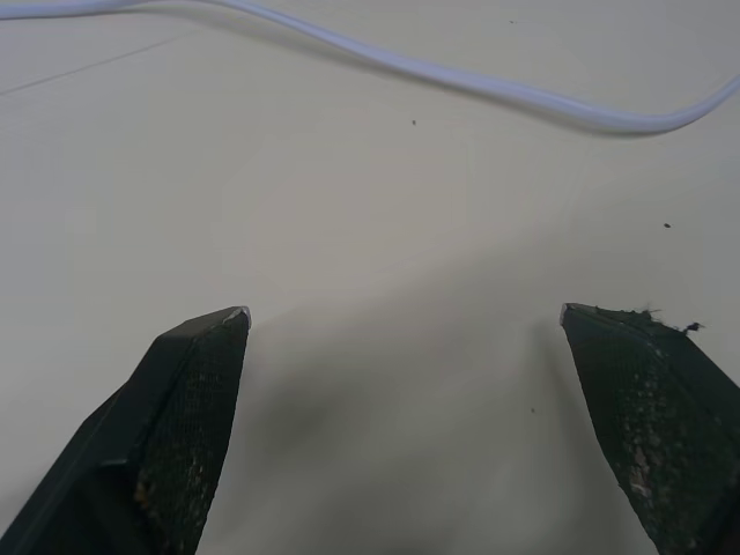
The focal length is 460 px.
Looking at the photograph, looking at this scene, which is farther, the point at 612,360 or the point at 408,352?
the point at 408,352

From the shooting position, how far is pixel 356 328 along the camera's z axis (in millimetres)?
116

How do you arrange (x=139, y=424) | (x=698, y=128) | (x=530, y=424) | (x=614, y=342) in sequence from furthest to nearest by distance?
(x=698, y=128), (x=530, y=424), (x=614, y=342), (x=139, y=424)

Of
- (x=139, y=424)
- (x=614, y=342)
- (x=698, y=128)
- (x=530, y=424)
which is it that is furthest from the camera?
(x=698, y=128)

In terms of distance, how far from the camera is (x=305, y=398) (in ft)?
0.342

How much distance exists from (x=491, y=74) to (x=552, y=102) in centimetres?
2.5

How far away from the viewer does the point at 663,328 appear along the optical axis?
0.075 m

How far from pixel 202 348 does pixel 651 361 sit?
0.236 ft

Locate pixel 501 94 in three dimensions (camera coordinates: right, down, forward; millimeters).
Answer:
(47, -66, 163)

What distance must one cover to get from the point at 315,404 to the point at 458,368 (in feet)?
0.115

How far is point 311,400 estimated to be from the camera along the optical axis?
104 mm

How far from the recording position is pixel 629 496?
0.075m

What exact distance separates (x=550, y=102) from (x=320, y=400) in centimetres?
12.8

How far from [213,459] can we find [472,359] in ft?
0.205

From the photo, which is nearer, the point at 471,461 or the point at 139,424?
the point at 139,424

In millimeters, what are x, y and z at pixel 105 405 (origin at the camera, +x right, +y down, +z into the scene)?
(-37, 18, 64)

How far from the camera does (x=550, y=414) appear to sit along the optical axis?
10.2 centimetres

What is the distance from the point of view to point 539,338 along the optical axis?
0.112m

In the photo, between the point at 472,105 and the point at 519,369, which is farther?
the point at 472,105

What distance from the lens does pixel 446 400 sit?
106 millimetres

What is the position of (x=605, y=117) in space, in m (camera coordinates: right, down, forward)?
(0.080, -0.055, 0.153)

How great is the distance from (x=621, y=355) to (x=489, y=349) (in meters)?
0.037

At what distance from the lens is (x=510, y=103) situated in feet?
0.528
